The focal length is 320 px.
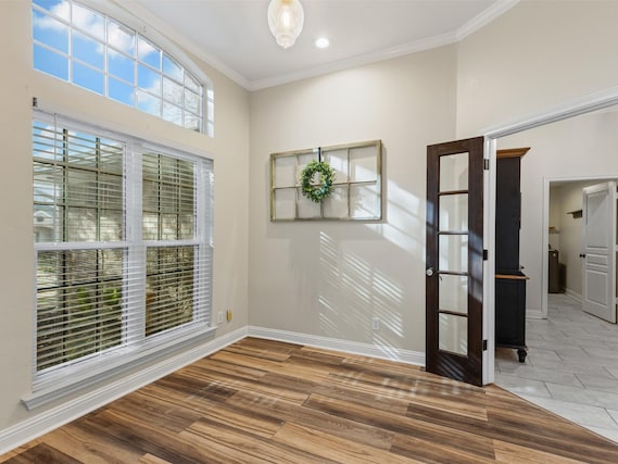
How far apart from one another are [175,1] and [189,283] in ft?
8.12

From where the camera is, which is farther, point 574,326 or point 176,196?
point 574,326

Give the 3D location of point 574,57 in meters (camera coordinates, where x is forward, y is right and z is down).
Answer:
(2.10, 1.77, -1.17)

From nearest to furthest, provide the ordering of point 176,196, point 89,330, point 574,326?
point 89,330
point 176,196
point 574,326

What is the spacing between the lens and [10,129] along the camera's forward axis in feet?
6.26

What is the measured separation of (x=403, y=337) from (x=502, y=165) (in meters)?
2.10

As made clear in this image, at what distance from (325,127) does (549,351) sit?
11.4 ft

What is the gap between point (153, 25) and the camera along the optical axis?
8.91 ft

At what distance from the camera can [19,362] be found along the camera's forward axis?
1.96 metres

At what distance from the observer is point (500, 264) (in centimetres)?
333

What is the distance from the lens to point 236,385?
8.82 ft

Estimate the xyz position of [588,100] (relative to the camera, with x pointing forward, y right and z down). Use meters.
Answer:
(1.99, 1.77, -0.83)

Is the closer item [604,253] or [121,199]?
[121,199]

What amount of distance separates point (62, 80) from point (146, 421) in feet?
7.85

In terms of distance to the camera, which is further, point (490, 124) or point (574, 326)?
point (574, 326)

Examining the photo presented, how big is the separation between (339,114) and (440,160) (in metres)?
1.20

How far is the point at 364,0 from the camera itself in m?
2.49

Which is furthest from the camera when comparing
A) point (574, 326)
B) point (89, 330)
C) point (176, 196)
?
point (574, 326)

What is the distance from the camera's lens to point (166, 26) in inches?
111

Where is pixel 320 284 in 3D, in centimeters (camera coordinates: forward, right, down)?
(355, 13, 59)

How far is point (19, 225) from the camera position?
76.8 inches

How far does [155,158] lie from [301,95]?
176 cm

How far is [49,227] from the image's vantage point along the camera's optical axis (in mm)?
2144
